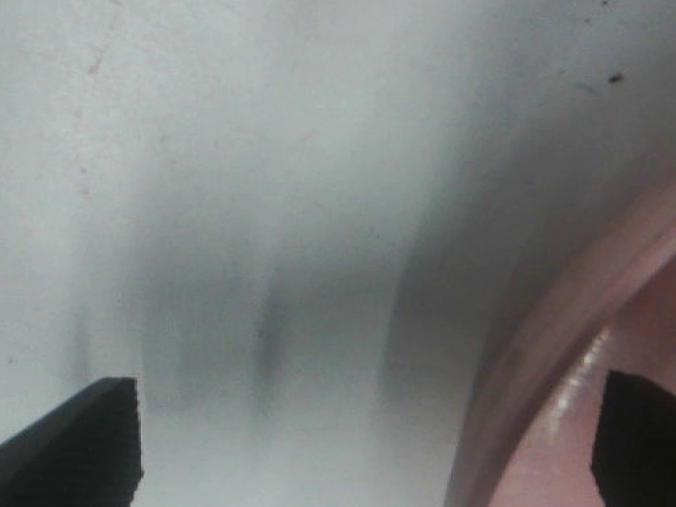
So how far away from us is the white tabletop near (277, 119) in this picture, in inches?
5
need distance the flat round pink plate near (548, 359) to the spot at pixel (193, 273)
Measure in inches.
3
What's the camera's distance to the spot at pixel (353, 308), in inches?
5
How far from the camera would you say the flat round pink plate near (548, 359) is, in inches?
5
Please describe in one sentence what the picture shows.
The picture shows a close view of a pale, lightly speckled surface with soft shadows, part of a pink object with a curved rim on the right, and dark gripper tips at the lower left and lower right edges.
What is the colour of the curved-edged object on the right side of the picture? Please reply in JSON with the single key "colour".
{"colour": "pink"}
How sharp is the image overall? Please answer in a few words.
Blurry, with soft focus.
